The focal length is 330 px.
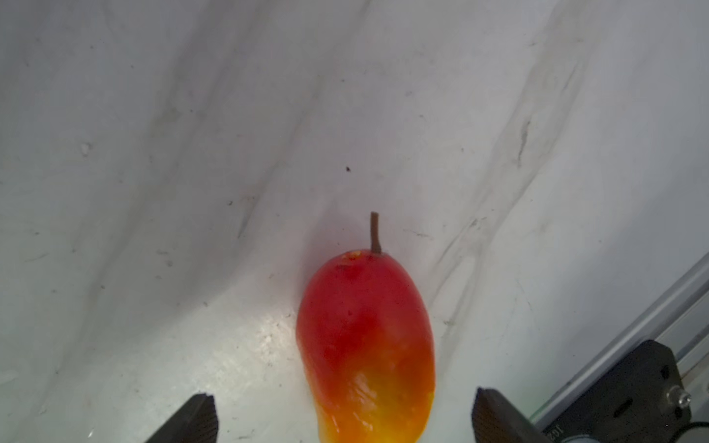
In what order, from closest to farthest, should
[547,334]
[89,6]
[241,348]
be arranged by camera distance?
[89,6]
[241,348]
[547,334]

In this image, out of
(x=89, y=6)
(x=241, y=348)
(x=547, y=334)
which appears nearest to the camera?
(x=89, y=6)

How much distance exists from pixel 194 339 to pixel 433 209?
112 mm

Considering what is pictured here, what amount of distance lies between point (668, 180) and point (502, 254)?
0.112 metres

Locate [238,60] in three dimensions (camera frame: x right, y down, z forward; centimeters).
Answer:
(-4.2, -5.4, 11.8)

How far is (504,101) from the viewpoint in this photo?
15.3 centimetres

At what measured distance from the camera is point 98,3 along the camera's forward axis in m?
0.103

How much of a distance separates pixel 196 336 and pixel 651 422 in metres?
0.258

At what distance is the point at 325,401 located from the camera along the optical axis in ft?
0.360

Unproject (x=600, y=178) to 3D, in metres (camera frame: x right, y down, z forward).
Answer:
(0.127, -0.021, 0.177)

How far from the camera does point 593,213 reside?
0.590ft

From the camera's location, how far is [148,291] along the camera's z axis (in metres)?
0.122

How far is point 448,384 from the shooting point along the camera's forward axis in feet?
0.560

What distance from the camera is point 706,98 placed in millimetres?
190

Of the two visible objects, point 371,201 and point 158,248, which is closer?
point 158,248

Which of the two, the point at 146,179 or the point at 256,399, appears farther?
the point at 256,399

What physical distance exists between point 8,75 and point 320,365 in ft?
0.429

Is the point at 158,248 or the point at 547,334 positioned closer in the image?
the point at 158,248

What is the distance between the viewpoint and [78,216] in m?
0.111

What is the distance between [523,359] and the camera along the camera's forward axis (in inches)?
7.20

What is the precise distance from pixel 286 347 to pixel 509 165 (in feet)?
0.420

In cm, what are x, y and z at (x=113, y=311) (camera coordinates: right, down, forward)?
(-8.9, 3.1, 11.9)

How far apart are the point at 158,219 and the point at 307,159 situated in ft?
0.193
